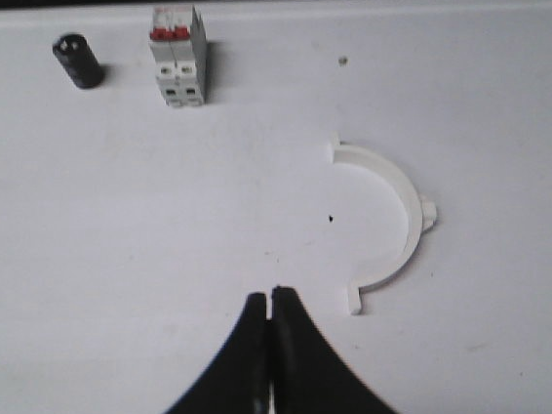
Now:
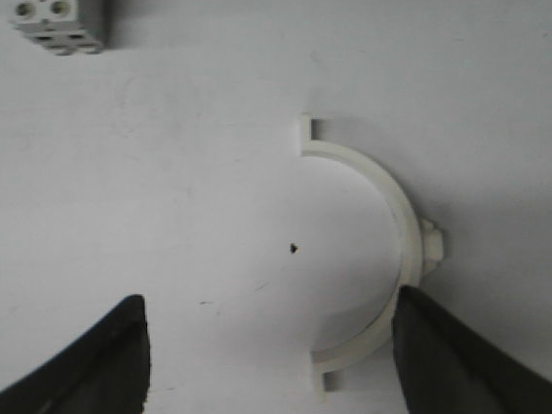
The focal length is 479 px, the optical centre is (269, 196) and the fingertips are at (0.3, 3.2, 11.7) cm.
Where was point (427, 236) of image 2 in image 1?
[424, 203]
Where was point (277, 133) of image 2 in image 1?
[316, 149]
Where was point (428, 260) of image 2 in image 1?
[426, 219]
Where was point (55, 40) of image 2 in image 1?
[176, 94]
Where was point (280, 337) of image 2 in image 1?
[323, 277]
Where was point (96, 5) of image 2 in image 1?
[202, 77]
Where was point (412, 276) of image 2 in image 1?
[415, 232]
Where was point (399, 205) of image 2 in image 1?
[403, 186]
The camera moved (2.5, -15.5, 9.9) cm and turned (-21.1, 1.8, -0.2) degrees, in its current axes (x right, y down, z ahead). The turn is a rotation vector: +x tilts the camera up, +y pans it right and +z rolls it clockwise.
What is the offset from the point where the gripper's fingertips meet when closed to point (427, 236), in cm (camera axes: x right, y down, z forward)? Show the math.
Match in image 1: (424, 203)
Lens distortion: small
Corrected for the turn = (424, 203) rotated by (21.1, -1.8, 0.2) degrees = (417, 21)
Parallax in y = 21 - 236 = -215 px
Pixels from centre = 21 - 196 = -175 px
Depth = (focal length * move down - pixels from centre * move ahead) / parallax = (479 * (-15.5) - (-175) * 9.9) / (-215) = (-7424.5 - (-1732.5)) / (-215) = -5692 / (-215) = 26.5 cm
Right of the camera = (x - centre x) * depth / focal length = (427 - 269) * 26.5 / 479 = 8.7 cm
Down from the camera = (y - centre y) * depth / focal length = (236 - 196) * 26.5 / 479 = 2.2 cm
From the fingertips = (right, down, depth) - fingertips = (8.7, 2.2, 26.5) - (0.3, 3.2, 11.7) = (8.4, -1.0, 14.8) cm
Between the fingers? no
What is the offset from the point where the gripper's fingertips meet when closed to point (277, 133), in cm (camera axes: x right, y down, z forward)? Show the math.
Match in image 1: (316, 149)
Lens distortion: small
Corrected for the turn = (316, 149) rotated by (21.1, -1.8, 0.2) degrees = (306, -44)
Parallax in y = -44 - 133 = -177 px
Pixels from centre = -44 - 196 = -240 px
Depth = (focal length * move down - pixels from centre * move ahead) / parallax = (479 * (-15.5) - (-240) * 9.9) / (-177) = (-7424.5 - (-2376)) / (-177) = -5048.5 / (-177) = 28.5 cm
Right of the camera = (x - centre x) * depth / focal length = (277 - 269) * 28.5 / 479 = 0.5 cm
Down from the camera = (y - centre y) * depth / focal length = (133 - 196) * 28.5 / 479 = -3.7 cm
From the fingertips = (right, down, depth) - fingertips = (0.5, -3.7, 28.5) - (0.3, 3.2, 11.7) = (0.2, -6.9, 16.8) cm
Between the fingers? no
